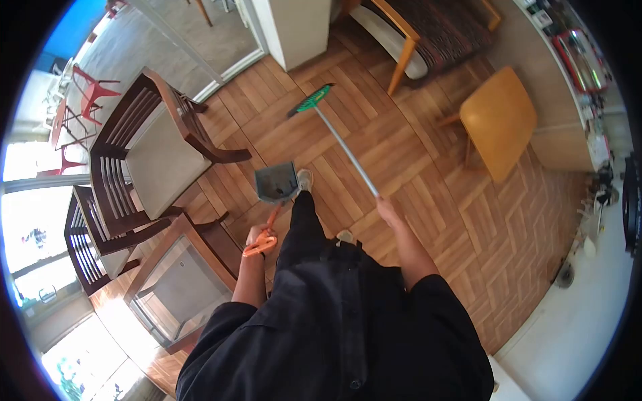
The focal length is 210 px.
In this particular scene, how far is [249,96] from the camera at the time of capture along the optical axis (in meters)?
1.30

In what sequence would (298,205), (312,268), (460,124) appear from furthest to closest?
1. (460,124)
2. (298,205)
3. (312,268)

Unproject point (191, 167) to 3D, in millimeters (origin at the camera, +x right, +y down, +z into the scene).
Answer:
(-632, -164, 871)

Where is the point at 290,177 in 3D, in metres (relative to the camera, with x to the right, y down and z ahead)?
(-0.181, -0.134, 1.211)

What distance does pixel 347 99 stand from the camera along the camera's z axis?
1336mm

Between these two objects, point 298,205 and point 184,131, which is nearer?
point 184,131

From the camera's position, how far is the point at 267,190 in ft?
4.05

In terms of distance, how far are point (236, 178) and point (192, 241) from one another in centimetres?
66.5

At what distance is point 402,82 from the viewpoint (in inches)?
52.75

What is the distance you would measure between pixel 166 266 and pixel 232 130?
1382mm

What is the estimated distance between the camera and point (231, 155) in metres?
1.14

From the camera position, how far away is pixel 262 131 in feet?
4.46

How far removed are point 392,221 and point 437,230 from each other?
1.20m

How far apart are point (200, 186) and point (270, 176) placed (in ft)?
2.09

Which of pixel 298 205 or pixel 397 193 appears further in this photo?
pixel 397 193

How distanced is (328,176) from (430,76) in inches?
47.28

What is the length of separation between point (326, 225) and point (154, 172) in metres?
1.12

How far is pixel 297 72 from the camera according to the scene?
1.30 metres

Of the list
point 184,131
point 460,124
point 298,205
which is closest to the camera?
point 184,131

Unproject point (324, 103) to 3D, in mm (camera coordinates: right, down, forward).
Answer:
(24, -681, 1343)

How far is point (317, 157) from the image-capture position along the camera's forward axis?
137.4cm

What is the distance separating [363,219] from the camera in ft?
4.69
